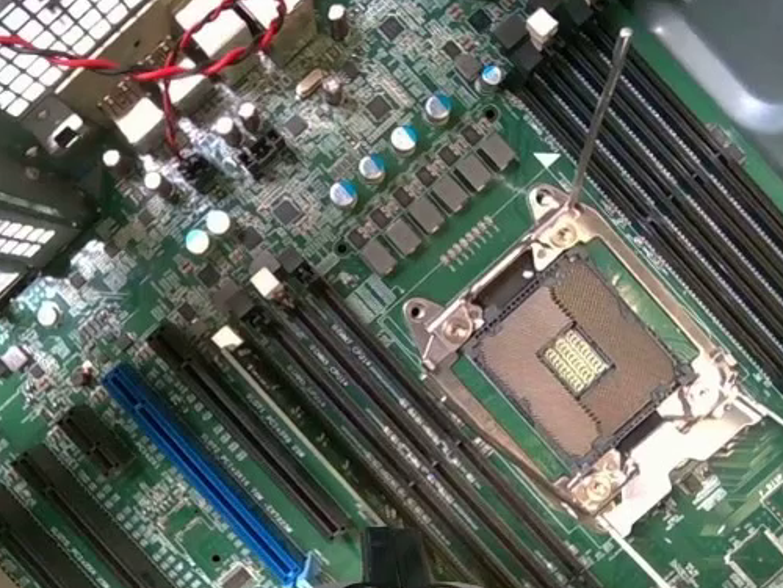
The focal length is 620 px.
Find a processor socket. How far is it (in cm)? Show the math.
Location: (581, 366)
Endpoints: (490, 444), (666, 285)
Size in the image = √((666 - 490)² + (444 - 285)²) = 237 px
Real size ≈ 7.8 cm
Distance from the camera = focal length · real size / size in the image = 620 · 7.8 / 237 = 20.4 cm
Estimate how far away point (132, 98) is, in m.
0.191
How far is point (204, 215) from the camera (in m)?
0.207
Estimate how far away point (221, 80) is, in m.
0.201
